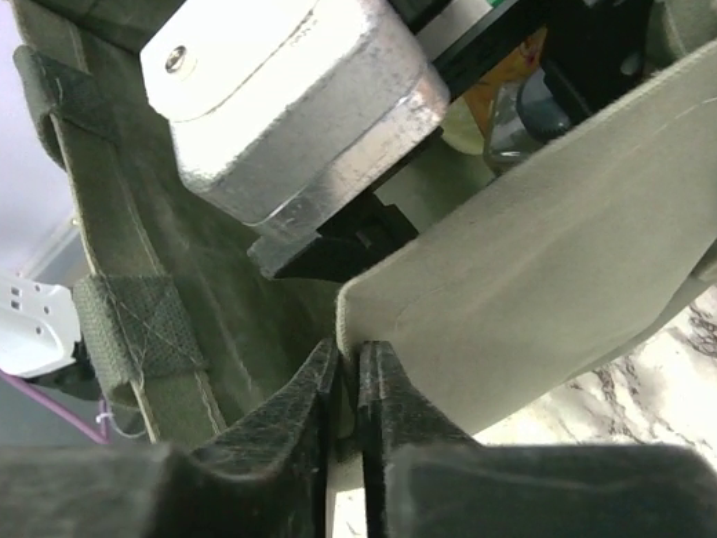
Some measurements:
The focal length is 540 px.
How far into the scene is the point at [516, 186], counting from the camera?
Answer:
Somewhere near 12.9 cm.
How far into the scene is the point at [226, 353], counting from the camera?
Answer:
Somewhere near 22.5 cm.
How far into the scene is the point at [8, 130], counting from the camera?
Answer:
Somewhere near 61.4 cm.
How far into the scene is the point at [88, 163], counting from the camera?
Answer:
Somewhere near 22.9 cm.
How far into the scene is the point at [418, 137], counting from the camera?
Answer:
Somewhere near 10.3 cm.
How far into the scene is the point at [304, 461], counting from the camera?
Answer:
Somewhere near 7.0 cm.
